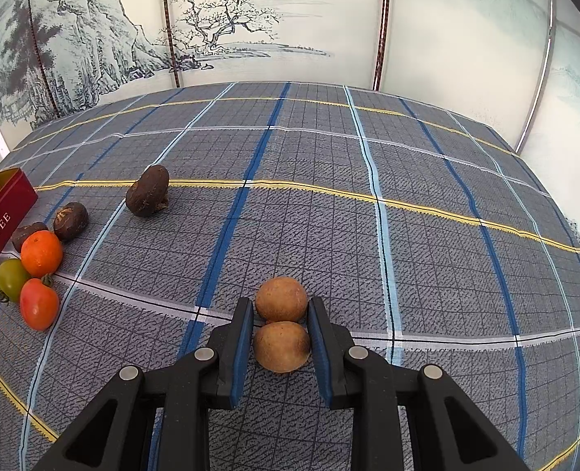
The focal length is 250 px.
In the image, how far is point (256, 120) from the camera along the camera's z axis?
10.93 inches

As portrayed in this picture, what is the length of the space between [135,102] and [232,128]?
303 mm

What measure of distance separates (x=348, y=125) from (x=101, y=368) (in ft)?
1.06

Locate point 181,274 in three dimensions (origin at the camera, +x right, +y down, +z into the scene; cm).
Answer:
(-6.4, 2.3, 13.8)

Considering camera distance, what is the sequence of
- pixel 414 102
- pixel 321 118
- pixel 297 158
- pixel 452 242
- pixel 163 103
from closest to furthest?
pixel 452 242
pixel 297 158
pixel 321 118
pixel 163 103
pixel 414 102

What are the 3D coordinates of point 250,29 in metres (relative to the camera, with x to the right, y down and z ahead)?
(-0.080, -0.457, 0.412)

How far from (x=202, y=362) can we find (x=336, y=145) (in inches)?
8.95

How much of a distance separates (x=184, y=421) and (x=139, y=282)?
0.11 m

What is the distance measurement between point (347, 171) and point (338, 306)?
126mm

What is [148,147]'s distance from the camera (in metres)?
0.24

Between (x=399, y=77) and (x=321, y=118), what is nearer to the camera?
(x=321, y=118)

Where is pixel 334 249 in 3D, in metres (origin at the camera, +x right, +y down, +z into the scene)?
(0.027, 0.009, 0.152)

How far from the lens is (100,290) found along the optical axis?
0.412 feet

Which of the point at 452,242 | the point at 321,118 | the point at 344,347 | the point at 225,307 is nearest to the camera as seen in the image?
the point at 344,347

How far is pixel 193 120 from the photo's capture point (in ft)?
0.94

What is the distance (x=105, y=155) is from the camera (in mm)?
239

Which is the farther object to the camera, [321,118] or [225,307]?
[321,118]

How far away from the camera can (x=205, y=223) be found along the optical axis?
166 millimetres

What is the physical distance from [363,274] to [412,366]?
60 millimetres

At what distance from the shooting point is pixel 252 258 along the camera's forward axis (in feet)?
0.48

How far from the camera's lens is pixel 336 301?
0.13 meters

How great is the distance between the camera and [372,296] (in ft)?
0.43

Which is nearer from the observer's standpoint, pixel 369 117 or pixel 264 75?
pixel 369 117
